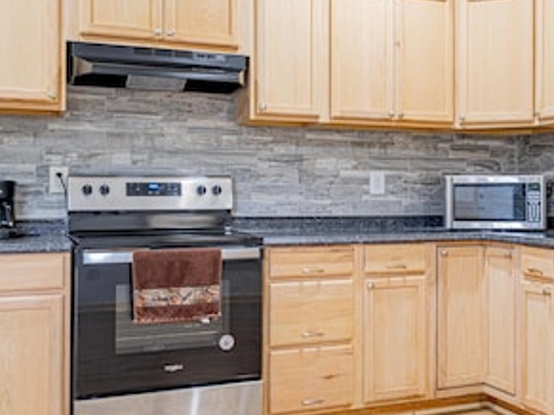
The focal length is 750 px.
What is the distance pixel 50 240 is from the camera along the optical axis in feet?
11.1

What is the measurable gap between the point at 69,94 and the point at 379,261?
1.69 metres

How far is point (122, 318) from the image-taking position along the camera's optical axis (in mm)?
3274

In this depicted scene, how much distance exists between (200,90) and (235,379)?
143 centimetres

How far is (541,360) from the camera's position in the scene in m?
3.29

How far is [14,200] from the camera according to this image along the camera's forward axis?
12.1 ft

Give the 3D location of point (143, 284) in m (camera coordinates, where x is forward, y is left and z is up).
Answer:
(3.24, 0.53, -0.31)

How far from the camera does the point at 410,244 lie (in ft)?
12.0

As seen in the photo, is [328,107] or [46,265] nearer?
[46,265]

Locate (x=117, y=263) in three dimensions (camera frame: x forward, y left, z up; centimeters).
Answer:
(324, 64, -23)

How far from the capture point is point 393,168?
430 cm

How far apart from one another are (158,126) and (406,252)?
1.40 metres

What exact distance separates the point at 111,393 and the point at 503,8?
269 centimetres

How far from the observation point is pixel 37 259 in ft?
10.5

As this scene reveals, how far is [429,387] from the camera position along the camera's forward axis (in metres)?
3.70

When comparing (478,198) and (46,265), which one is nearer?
(46,265)

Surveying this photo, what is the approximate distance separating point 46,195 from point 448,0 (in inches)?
89.7

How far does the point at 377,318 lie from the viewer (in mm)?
3616

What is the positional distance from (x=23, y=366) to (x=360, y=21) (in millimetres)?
2235

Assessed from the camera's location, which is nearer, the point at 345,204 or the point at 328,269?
the point at 328,269

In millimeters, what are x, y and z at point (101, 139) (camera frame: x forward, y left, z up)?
(3851, 833, 332)
